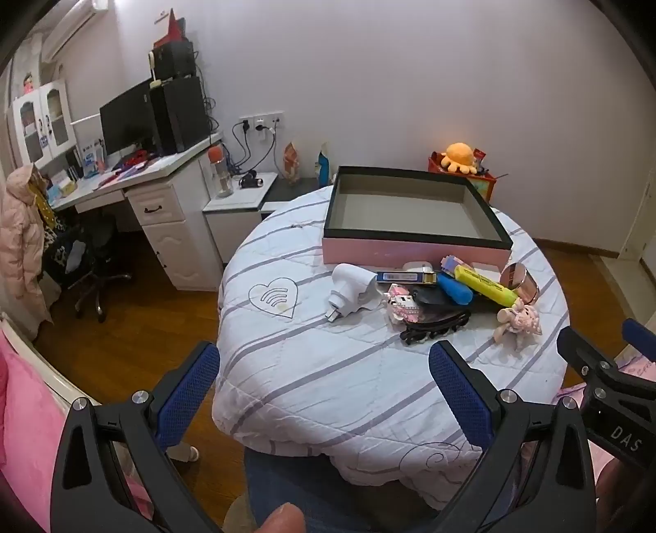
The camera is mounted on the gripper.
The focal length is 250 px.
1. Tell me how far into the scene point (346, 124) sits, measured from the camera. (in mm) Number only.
1129
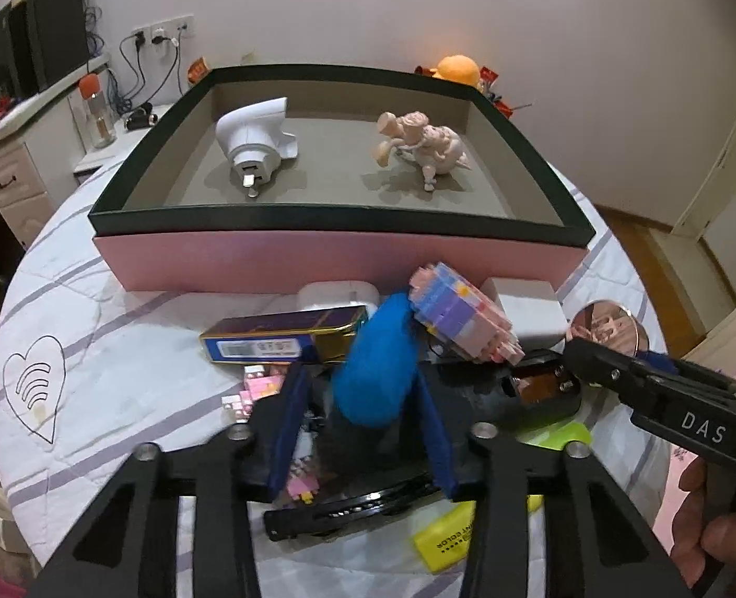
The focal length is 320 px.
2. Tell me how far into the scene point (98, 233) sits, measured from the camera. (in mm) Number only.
118
